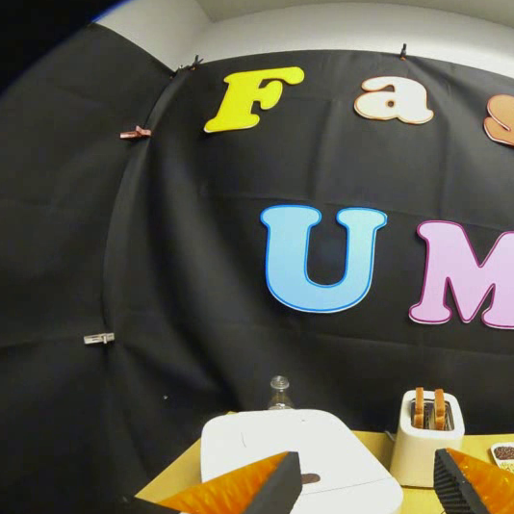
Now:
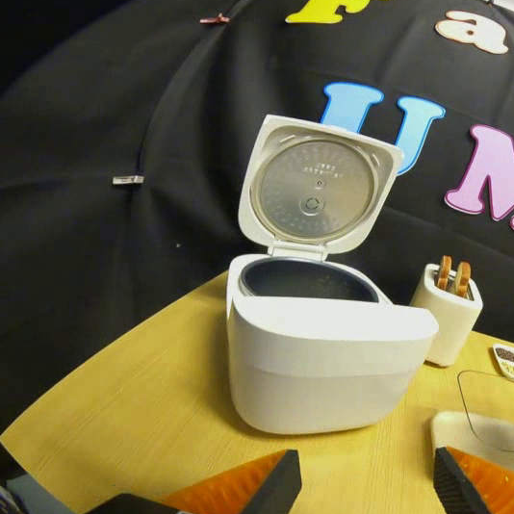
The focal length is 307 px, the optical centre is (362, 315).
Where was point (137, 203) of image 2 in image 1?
[114, 361]
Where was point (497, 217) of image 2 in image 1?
[467, 318]
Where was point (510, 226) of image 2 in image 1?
[483, 323]
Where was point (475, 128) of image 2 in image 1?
[422, 226]
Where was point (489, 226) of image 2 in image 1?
[462, 330]
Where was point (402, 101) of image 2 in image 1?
[341, 215]
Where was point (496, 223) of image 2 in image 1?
[468, 325]
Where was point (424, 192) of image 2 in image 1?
[387, 313]
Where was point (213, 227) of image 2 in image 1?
[192, 381]
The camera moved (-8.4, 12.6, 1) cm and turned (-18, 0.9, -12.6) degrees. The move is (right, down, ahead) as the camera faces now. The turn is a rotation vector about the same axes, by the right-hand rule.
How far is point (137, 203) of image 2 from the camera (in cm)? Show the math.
In image 1: (114, 361)
Lens distortion: too large to triangulate
Depth by eye ~ 64.7 cm
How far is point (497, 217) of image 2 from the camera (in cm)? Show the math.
In image 1: (467, 318)
Lens distortion: too large to triangulate
Depth by eye ~ 73.5 cm
